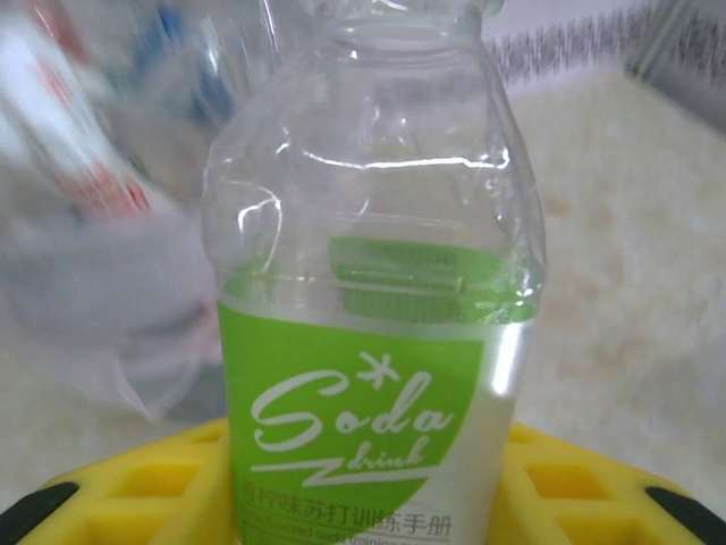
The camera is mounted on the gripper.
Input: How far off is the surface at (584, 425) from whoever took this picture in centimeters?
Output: 41.4
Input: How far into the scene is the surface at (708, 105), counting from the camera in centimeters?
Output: 71.4
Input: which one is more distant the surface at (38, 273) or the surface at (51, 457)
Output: surface at (51, 457)
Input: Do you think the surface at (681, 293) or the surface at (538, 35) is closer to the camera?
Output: surface at (681, 293)
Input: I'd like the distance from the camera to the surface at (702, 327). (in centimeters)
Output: 47.8
